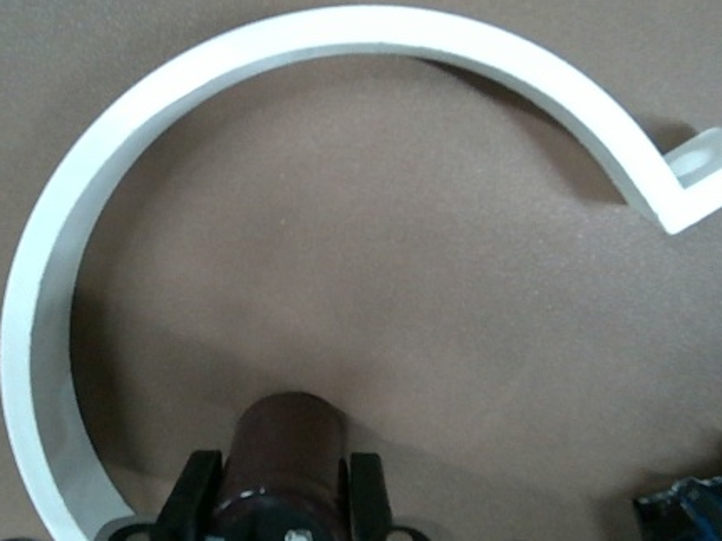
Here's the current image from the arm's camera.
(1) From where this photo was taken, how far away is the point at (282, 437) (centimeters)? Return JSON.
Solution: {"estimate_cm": 14.4}
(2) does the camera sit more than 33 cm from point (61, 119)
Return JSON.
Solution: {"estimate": false}
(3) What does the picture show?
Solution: A large white curved band lies on a plain brown surface, with a dark brown cylinder between black gripper fingers at the bottom and part of a dark, shiny object in the lower right corner.
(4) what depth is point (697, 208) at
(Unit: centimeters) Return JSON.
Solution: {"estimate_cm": 13.6}
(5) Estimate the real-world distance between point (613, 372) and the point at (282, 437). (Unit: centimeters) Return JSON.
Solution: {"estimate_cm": 8.8}
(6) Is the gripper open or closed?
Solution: Partly open, fingers apart
